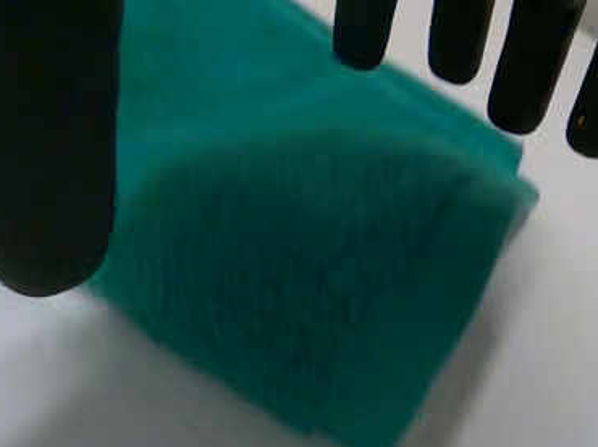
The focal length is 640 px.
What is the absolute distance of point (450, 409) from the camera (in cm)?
17.0

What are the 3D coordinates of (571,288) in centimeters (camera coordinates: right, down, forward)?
(10.4, 2.5, 23.4)

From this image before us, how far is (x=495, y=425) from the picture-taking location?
171 mm

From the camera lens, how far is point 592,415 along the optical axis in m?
0.189

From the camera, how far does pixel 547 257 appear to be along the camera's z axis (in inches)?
9.53

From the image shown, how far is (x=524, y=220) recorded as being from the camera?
0.255 metres

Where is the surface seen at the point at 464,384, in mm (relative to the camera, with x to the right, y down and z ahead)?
(47, 46, 178)

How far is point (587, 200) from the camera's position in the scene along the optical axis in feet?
0.963

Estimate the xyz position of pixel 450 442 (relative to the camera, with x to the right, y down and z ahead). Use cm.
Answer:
(3.9, 5.7, 16.1)

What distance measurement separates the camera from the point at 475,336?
0.636ft

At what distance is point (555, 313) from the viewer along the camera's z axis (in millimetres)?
218

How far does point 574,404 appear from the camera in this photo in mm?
189
